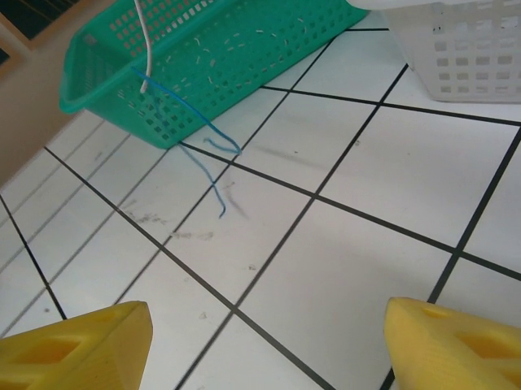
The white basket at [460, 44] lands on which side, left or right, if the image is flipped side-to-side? left
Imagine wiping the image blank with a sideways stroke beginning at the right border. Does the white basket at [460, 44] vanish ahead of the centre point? yes
